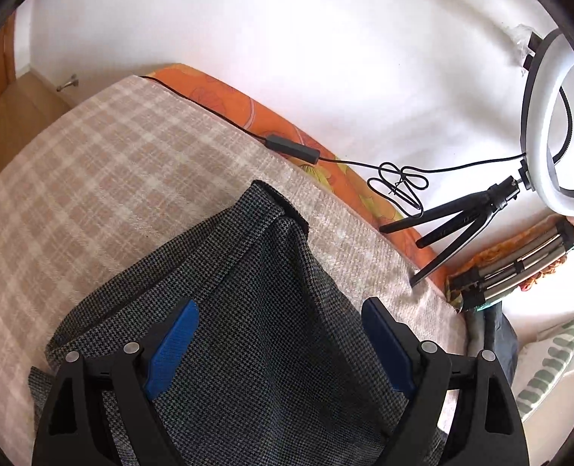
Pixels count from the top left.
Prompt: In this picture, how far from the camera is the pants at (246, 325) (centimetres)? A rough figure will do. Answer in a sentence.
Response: Along the camera's viewing axis, the pants at (246, 325) is 14 cm out.

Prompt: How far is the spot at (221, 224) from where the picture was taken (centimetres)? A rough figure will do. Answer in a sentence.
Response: The spot at (221, 224) sits 16 cm from the camera.

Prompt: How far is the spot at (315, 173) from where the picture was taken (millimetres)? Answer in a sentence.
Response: The spot at (315, 173) appears at a camera distance of 281 mm.

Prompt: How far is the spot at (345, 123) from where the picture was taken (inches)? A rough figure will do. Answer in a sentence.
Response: The camera sees the spot at (345, 123) at a depth of 11 in.

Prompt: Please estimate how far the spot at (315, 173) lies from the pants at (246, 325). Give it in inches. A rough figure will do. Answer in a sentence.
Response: The distance of the spot at (315, 173) from the pants at (246, 325) is about 8 in.

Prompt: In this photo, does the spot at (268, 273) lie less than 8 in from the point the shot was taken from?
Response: yep

